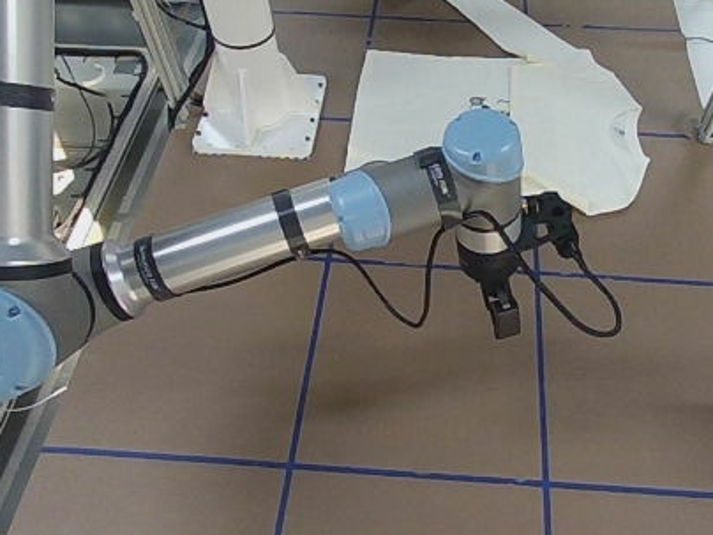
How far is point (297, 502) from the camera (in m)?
0.987
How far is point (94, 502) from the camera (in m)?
0.986
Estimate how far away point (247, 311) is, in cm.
118.1
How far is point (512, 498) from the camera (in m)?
0.990
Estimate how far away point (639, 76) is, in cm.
157.8
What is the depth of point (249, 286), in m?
1.218
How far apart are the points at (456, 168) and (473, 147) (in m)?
0.028
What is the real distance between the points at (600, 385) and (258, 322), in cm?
60.7
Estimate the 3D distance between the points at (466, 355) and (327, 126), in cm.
65.0
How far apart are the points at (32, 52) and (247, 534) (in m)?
0.699
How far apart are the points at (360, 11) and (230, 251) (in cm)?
120.5
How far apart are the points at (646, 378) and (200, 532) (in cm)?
75.6
